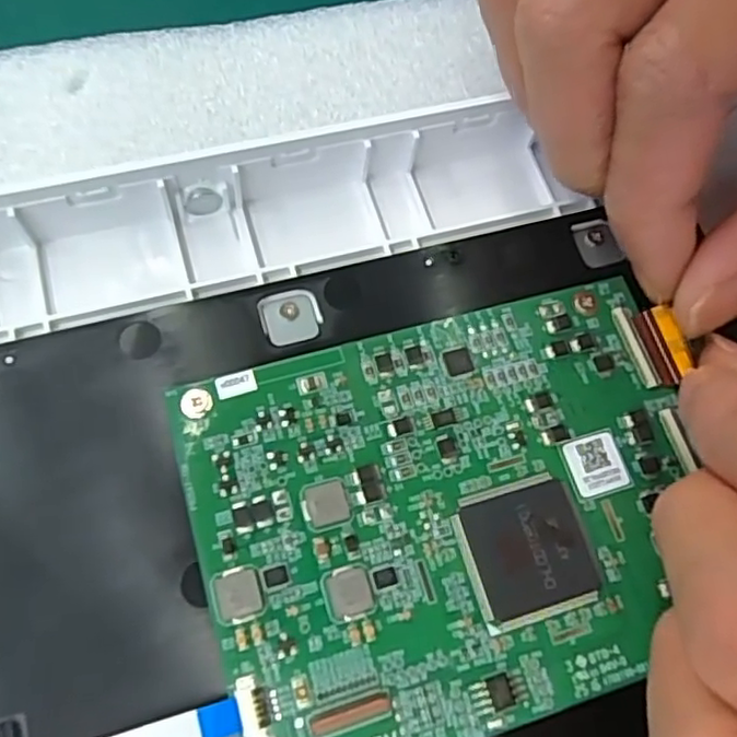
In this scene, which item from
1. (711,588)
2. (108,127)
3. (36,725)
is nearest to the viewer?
(711,588)

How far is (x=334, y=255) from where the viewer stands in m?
0.15

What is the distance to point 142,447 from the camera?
0.12 metres

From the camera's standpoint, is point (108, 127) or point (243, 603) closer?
point (243, 603)

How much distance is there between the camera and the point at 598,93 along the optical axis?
0.386ft

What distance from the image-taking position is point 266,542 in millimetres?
117

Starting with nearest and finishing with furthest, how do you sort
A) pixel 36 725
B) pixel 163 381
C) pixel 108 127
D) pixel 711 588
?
pixel 711 588 < pixel 36 725 < pixel 163 381 < pixel 108 127

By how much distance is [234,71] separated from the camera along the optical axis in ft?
0.54

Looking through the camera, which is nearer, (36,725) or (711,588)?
(711,588)

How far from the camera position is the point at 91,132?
15.5 centimetres

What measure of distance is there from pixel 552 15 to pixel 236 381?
83mm

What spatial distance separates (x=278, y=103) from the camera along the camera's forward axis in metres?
0.16

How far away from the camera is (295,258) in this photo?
146 mm

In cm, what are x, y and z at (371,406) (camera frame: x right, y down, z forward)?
(0.0, 0.7, 12.7)

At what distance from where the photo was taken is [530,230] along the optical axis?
15.0 centimetres

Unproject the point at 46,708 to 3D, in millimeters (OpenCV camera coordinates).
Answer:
(-51, 53, 109)

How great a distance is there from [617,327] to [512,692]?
2.79 inches

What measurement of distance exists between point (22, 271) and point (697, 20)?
13.0 centimetres

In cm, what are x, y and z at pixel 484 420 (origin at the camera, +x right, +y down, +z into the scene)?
(2.2, 1.0, 12.9)

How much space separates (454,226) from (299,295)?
39 mm

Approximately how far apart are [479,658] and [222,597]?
43 millimetres

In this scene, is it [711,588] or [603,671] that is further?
[603,671]
